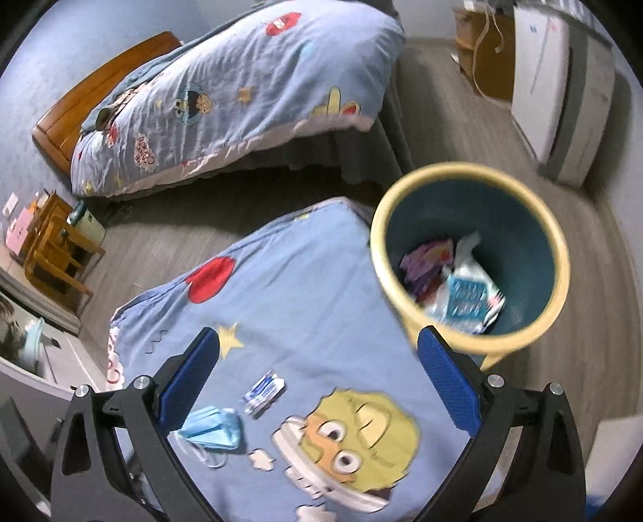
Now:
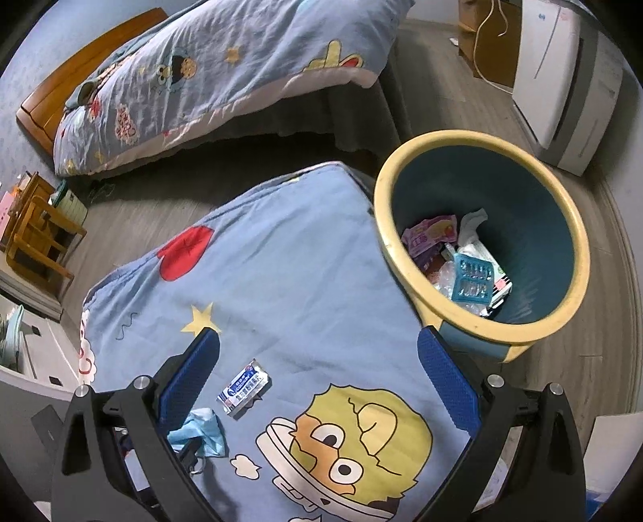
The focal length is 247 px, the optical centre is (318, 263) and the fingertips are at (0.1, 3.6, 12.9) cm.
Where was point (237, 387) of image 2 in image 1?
[257, 391]
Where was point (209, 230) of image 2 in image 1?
[232, 260]
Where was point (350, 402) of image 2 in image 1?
[351, 402]
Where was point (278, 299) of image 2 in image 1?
[292, 319]
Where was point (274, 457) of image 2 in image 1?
[286, 451]
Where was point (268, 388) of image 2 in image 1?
[283, 392]
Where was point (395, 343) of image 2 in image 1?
[390, 355]
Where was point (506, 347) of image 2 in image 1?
[485, 356]
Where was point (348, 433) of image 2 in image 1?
[348, 429]
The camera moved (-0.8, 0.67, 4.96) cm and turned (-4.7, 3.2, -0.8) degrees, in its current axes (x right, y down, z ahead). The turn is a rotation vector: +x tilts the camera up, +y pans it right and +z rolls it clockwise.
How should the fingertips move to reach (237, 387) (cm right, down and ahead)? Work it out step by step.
Match in image 1: (257, 391)
Lens distortion: too large to triangulate
Estimated depth ≈ 19.5 cm
Right of the camera ≈ -7.3 cm
Down from the camera ≈ 11.2 cm
From the fingertips = (right, down, depth) - fingertips = (-7.3, 11.2, 19.5) - (0.1, 3.6, 12.9) = (-7.4, 7.6, 6.6) cm
Between the fingers? no
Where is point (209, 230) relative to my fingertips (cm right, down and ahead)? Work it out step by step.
Match in image 1: (232, 260)
Lens distortion: small
Corrected for the turn = (232, 260) rotated by (4.7, -3.2, 0.8) degrees = (216, 238)
Disparity in y = 238 - 230 = 8 px, too small to triangulate
Estimated depth ≈ 28.3 cm
Right of the camera ≈ -13.5 cm
Down from the camera ≈ -4.0 cm
From the fingertips = (right, down, depth) - fingertips = (-13.5, -4.0, 28.3) - (0.1, 3.6, 12.9) = (-13.6, -7.6, 15.4) cm
Between the fingers? no
